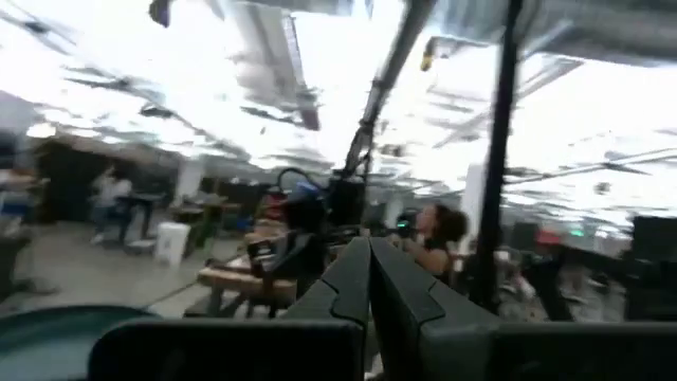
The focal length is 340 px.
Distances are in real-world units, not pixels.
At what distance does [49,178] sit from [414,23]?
5.759 metres

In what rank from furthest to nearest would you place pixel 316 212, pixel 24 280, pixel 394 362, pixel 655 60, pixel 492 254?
pixel 24 280, pixel 655 60, pixel 492 254, pixel 316 212, pixel 394 362

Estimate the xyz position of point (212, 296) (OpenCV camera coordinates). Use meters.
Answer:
(-0.721, 0.581, 1.914)

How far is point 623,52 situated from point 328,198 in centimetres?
274.8

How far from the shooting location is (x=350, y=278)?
0.245ft

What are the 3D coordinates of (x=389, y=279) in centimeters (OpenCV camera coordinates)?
(1.1, 1.9, 7.6)

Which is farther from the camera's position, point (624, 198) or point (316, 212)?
point (624, 198)

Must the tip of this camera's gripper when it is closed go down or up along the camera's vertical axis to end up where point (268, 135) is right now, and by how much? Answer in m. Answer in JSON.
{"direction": "up", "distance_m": 0.921}

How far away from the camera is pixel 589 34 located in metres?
2.236

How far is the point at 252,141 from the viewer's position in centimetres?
542.4

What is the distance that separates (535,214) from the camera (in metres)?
4.738

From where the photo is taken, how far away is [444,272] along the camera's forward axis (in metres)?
2.194

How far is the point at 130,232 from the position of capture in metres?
5.476

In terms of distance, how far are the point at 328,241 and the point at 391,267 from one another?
0.400 metres

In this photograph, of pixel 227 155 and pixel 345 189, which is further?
pixel 227 155

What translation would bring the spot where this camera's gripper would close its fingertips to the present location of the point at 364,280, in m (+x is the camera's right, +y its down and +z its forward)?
(-0.005, 0.000, -0.035)

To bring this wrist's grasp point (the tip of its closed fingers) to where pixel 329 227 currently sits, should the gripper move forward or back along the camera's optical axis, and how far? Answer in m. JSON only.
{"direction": "forward", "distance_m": 0.424}

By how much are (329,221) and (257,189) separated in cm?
506.4

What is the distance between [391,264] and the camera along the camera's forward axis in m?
0.084

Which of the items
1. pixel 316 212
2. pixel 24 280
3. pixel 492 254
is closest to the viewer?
pixel 316 212

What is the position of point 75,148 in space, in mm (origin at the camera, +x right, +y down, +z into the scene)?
(-4048, -681, 5175)

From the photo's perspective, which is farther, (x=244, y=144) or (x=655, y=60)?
(x=244, y=144)

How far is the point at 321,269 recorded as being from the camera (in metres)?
0.469

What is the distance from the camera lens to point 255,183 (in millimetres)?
5429

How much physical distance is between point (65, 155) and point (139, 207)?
1289 millimetres

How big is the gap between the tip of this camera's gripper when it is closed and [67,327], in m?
0.488

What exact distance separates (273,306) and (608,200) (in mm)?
4892
